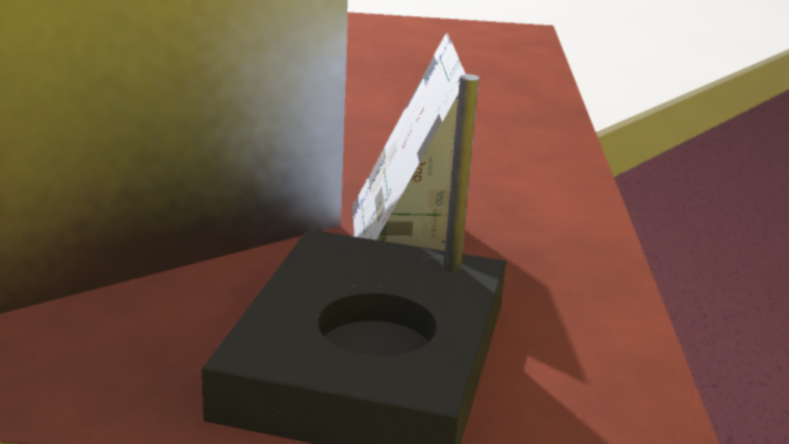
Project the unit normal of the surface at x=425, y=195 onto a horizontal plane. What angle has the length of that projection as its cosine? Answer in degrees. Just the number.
0
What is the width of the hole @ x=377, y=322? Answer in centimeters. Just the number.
3.1
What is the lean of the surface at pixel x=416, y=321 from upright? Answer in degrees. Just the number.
0
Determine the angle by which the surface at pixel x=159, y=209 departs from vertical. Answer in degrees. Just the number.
0
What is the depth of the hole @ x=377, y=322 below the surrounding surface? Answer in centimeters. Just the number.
0.9
